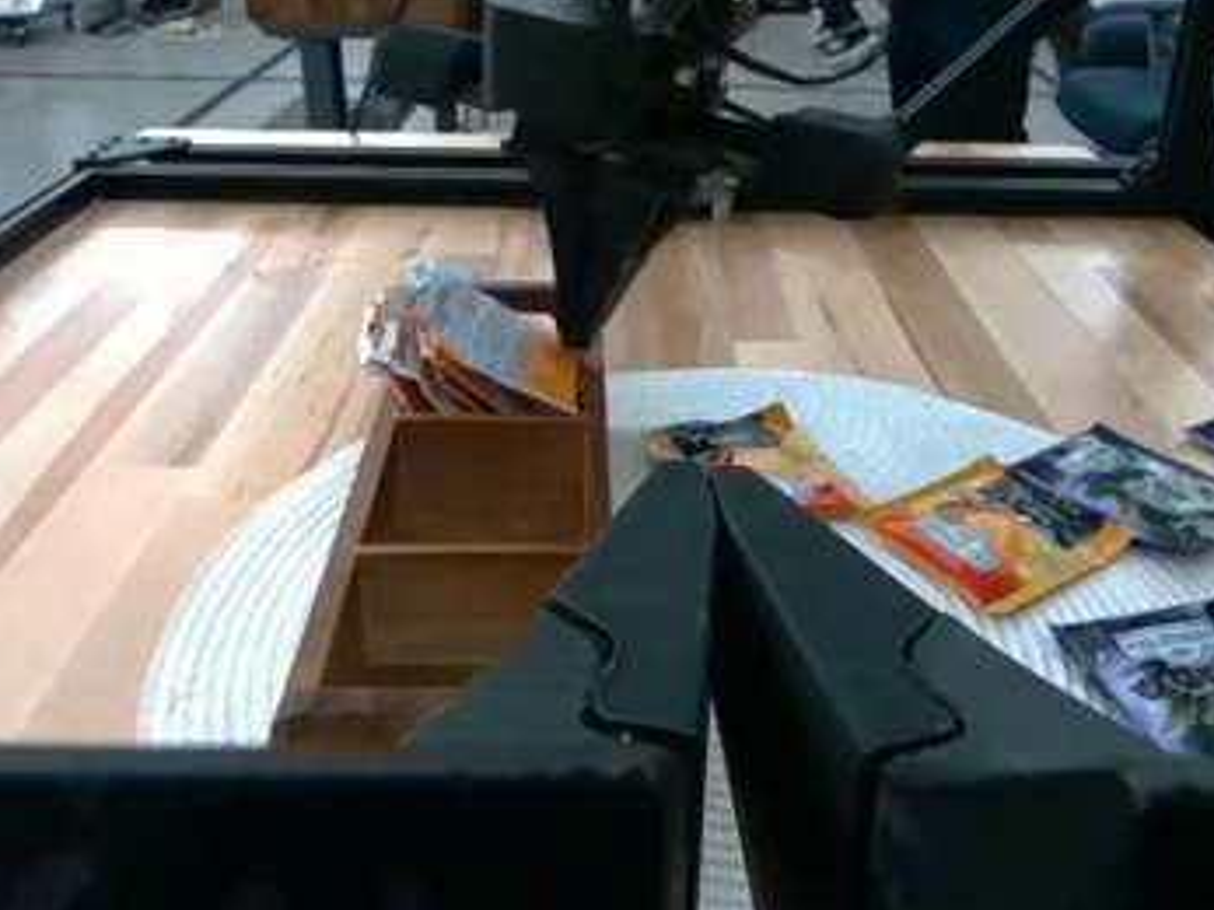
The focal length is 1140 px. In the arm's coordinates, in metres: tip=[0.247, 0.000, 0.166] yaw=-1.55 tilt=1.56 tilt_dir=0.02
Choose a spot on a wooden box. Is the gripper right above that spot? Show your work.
Wooden box: at (484, 498)
Where the gripper would land: below the picture
Error right in the picture: about -0.057 m
Error up in the picture: about 0.241 m
Picture right, in the arm's axes = (cos(yaw), sin(yaw)) = (cos(-1.55), sin(-1.55)) = (0.021, -1.000)
Picture up, in the arm's axes = (-sin(yaw), cos(yaw)) = (1.000, 0.021)
Move = error right * picture right + error up * picture up = -0.057 * (0.021, -1.000) + 0.241 * (1.000, 0.021) = (0.240, 0.062) m
New position = tip + move = (0.247, 0.000) + (0.240, 0.062) = (0.487, 0.062) m
Length of the move = sqrt(0.240^2 + 0.062^2) = 0.248 m
Lined up (within 0.02 m)? 0.248 >= 0.02, so no
